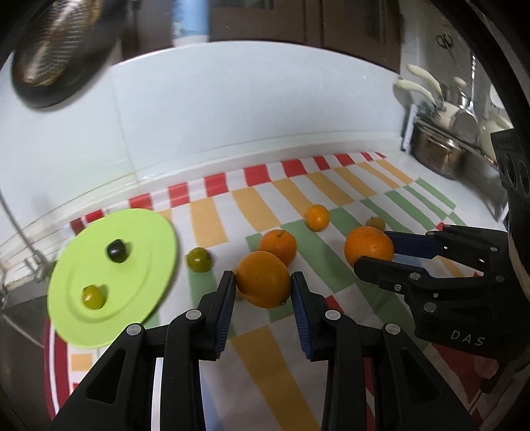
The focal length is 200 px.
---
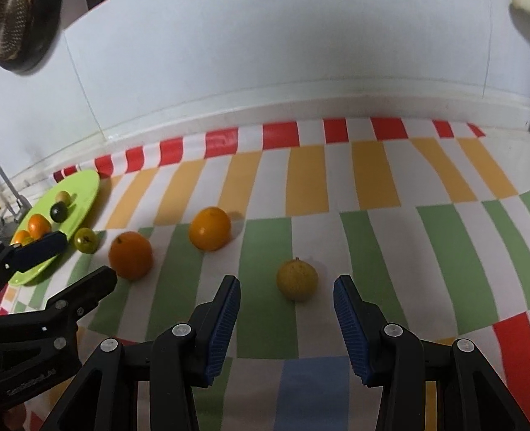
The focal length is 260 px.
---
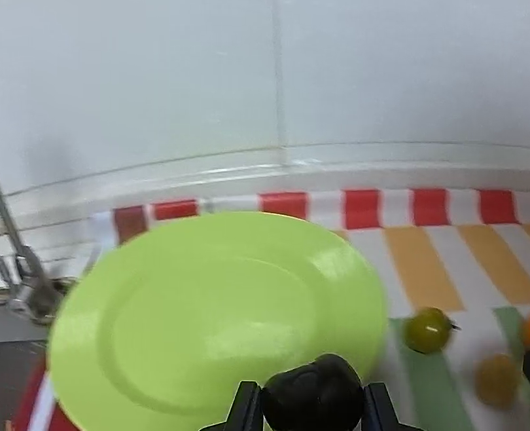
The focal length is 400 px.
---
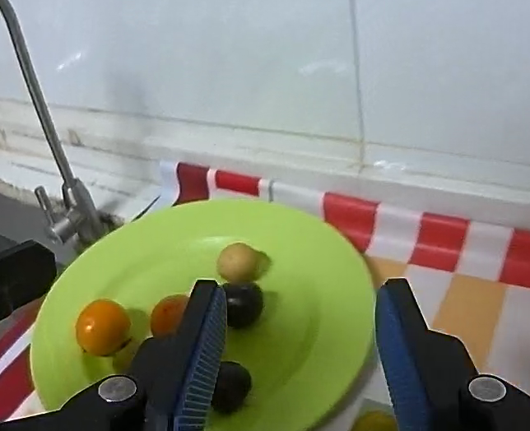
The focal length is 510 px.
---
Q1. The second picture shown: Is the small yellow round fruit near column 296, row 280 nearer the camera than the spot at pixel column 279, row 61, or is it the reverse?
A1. small yellow round fruit near column 296, row 280

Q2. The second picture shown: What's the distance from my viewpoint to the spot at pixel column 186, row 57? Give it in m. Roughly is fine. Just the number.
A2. 0.26

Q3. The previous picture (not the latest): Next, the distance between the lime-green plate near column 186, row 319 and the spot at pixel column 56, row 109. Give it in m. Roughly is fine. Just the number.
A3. 0.23

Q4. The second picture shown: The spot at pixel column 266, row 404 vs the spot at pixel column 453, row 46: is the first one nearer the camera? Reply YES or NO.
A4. YES.

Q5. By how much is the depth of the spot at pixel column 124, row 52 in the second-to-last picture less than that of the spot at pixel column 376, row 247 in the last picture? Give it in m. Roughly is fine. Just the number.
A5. 0.05

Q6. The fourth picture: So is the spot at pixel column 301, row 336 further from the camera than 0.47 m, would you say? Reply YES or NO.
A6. NO.

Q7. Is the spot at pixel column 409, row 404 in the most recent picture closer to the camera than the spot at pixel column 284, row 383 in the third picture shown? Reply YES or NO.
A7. YES.

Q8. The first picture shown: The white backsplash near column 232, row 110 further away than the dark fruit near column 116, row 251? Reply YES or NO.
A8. YES.

